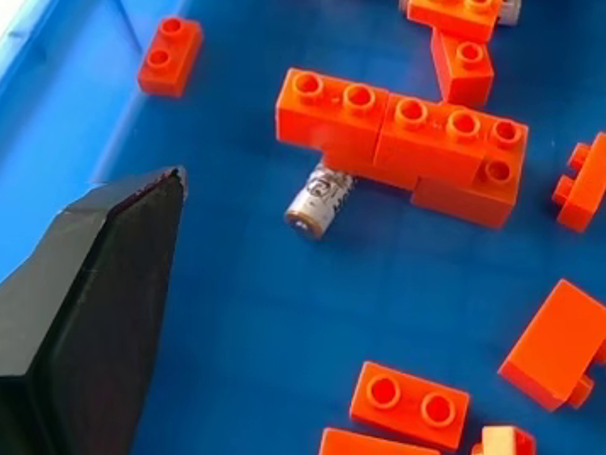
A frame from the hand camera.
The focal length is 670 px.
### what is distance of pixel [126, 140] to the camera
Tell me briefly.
Around 9.4 in.

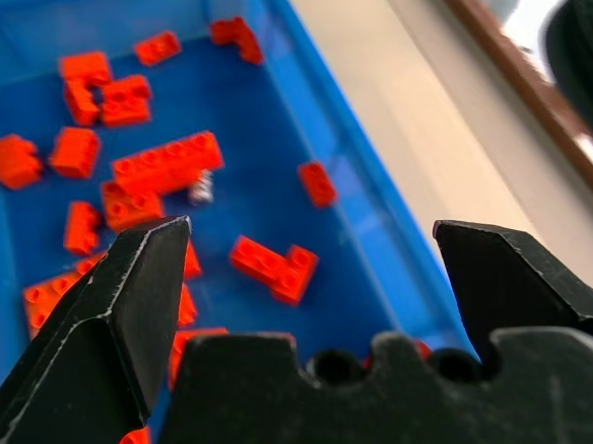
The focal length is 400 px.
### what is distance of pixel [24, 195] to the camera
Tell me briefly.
Around 10.0 in.

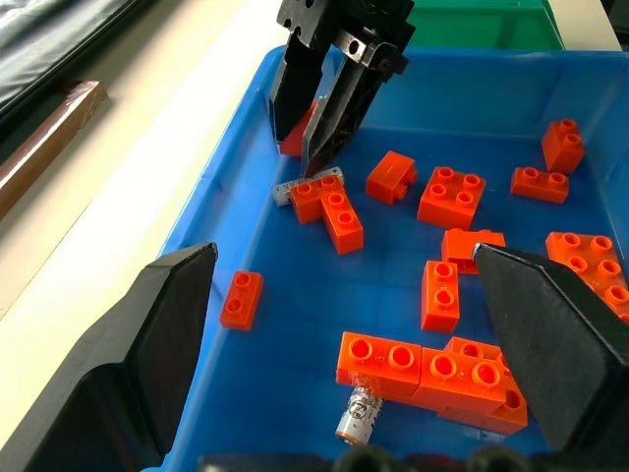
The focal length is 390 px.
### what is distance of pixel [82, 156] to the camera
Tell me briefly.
Around 11.9 in.

